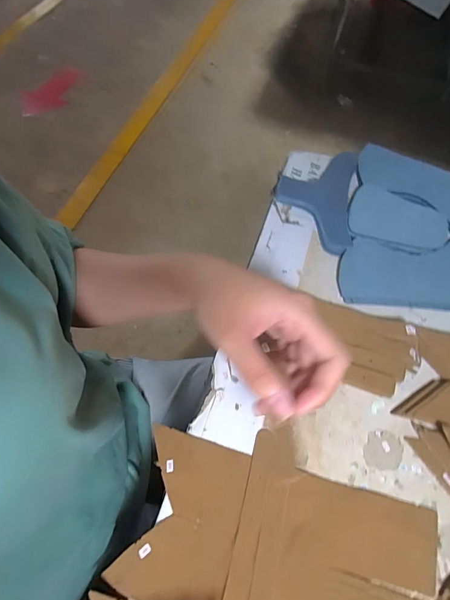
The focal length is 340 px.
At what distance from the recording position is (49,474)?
0.199 meters

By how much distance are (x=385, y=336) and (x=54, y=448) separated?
0.906 ft

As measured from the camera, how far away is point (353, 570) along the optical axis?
0.254m

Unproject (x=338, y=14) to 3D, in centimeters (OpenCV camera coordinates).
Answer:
(72.3, -181.0, 205.8)

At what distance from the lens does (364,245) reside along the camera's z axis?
370mm

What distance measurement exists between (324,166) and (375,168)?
6.3cm

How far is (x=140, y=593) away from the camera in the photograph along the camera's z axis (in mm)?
252

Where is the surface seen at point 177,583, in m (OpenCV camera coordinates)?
(-0.033, 0.200, 0.254)

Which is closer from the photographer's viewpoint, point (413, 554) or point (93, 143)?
point (413, 554)

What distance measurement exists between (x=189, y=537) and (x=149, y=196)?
1.548 meters

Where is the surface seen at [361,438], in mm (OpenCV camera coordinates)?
(118, 118, 294)

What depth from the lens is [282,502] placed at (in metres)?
0.270

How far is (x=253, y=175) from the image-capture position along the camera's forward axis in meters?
1.645

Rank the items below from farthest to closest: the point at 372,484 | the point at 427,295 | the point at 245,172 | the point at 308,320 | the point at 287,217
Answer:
the point at 245,172
the point at 287,217
the point at 427,295
the point at 372,484
the point at 308,320

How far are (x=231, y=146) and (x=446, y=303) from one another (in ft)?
5.257

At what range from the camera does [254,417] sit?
0.299m

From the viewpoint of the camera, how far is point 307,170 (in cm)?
43.1

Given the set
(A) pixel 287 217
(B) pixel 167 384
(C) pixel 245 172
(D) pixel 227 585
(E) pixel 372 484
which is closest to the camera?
(D) pixel 227 585

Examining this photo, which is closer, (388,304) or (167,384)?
(388,304)

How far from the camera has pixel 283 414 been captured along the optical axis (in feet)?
0.635

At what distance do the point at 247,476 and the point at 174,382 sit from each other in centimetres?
24.5

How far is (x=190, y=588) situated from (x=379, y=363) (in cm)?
22.7

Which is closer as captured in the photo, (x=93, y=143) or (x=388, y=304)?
(x=388, y=304)
